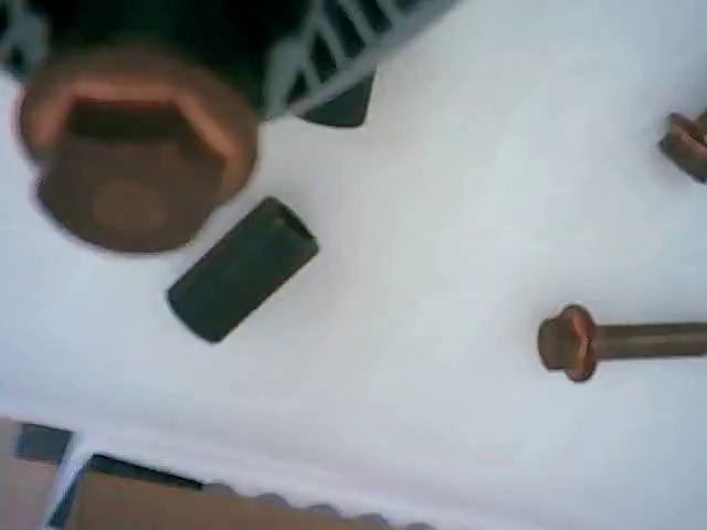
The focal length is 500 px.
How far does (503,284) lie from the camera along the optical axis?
0.725 ft

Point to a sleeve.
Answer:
(244, 268)

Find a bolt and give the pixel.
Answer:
(134, 145)
